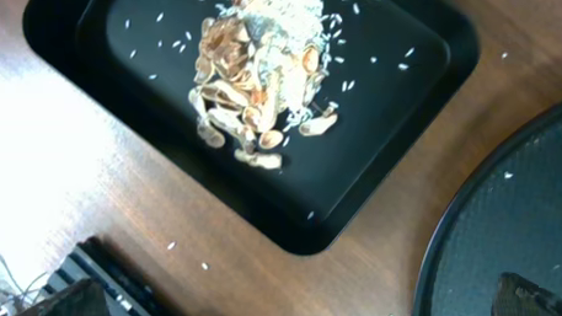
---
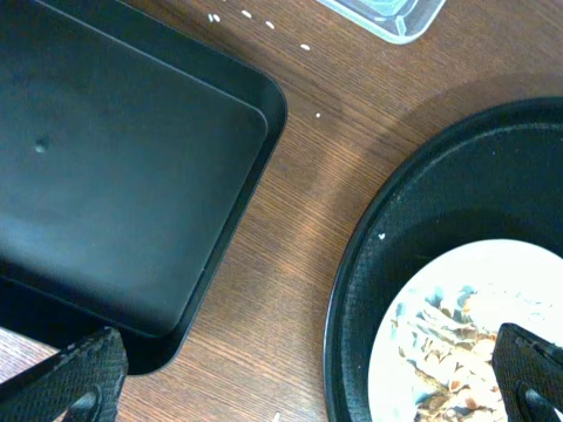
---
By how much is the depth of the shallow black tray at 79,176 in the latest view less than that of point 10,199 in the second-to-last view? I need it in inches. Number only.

4

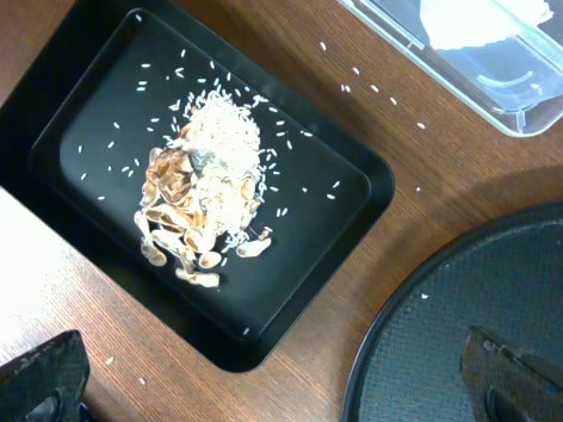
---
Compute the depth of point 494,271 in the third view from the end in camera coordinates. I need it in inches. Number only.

11

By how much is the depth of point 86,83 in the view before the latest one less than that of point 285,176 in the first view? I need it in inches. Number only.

2

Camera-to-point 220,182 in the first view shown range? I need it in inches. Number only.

12

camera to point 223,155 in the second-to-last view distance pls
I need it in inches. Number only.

10

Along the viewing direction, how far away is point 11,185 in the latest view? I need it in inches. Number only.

12

